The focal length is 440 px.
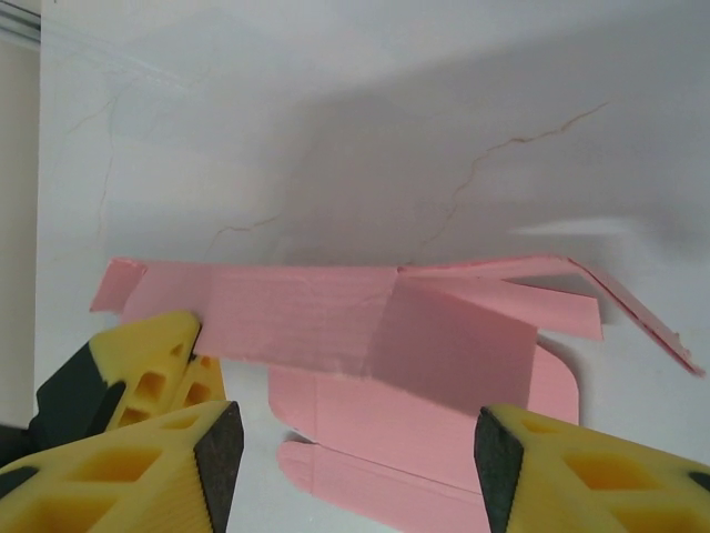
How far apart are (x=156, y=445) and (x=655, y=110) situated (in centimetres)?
24.4

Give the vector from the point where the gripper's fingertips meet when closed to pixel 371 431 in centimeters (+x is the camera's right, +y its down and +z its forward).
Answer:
(1.1, 8.0, 20.5)

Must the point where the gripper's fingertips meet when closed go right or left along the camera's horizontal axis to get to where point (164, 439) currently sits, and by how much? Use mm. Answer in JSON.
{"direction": "left", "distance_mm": 33}

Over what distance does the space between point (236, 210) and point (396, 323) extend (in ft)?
0.918

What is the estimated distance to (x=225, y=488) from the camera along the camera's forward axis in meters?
0.085

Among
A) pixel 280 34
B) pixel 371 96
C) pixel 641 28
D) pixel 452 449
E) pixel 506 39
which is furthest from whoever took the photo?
pixel 280 34

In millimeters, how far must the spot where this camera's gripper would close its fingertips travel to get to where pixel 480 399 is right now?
56

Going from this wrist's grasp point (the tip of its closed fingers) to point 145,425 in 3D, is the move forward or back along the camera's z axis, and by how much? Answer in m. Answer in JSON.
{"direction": "back", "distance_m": 0.017}

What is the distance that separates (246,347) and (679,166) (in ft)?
0.684

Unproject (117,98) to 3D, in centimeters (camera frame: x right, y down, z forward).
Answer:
(-26.5, -18.9, 48.5)

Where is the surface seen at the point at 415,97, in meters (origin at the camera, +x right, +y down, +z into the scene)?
(0.040, -0.108, 0.276)

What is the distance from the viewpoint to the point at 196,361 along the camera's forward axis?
17.0cm

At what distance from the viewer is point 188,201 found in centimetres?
41.3

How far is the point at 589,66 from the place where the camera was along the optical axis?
220 millimetres

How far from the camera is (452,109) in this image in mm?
263

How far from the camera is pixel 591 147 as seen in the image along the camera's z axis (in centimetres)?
22.1

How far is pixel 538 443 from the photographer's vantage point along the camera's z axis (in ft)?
0.232

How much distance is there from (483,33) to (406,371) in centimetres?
21.6

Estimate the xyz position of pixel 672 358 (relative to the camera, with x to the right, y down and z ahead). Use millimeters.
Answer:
(151, 43, 203)

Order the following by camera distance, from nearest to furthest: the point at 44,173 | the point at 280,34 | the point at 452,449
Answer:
the point at 452,449 < the point at 280,34 < the point at 44,173

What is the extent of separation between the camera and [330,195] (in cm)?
31.6

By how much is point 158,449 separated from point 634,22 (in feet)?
0.864

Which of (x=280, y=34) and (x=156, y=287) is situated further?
(x=280, y=34)

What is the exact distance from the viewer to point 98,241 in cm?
51.5

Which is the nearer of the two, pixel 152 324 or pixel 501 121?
pixel 152 324

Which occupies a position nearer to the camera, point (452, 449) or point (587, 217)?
point (587, 217)

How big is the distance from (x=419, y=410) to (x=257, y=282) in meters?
0.164
